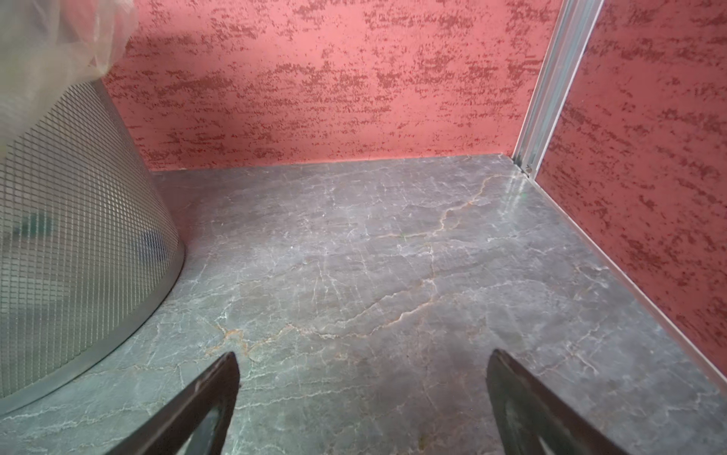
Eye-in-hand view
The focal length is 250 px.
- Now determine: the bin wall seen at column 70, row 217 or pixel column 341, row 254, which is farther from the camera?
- Pixel column 341, row 254.
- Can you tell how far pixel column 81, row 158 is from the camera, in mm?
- 174 millimeters.
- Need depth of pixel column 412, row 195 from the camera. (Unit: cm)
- 35.6 centimeters.
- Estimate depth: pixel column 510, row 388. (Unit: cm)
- 8.0 centimeters.
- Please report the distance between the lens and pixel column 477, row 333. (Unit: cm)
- 20.7 centimeters.
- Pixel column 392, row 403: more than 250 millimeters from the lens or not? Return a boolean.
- False
